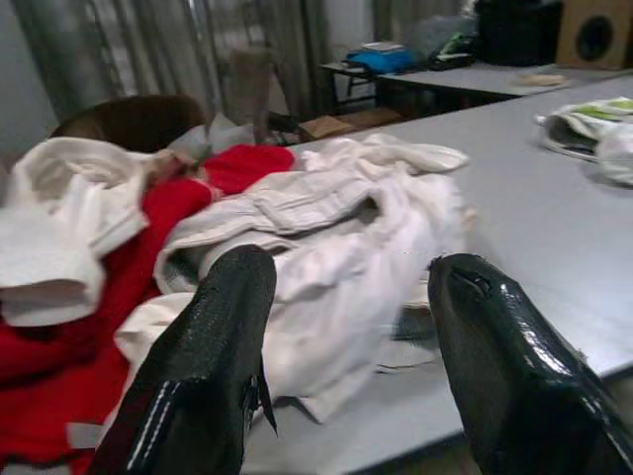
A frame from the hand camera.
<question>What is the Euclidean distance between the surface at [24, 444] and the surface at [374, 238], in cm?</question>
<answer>24.1 cm</answer>
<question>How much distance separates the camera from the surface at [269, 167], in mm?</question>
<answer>608 mm</answer>
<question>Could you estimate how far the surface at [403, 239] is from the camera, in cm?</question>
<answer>28.2 cm</answer>
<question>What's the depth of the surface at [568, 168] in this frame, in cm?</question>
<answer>54.1 cm</answer>
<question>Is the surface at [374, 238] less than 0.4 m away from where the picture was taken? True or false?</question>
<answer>true</answer>
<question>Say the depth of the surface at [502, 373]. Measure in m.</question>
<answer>0.064 m</answer>
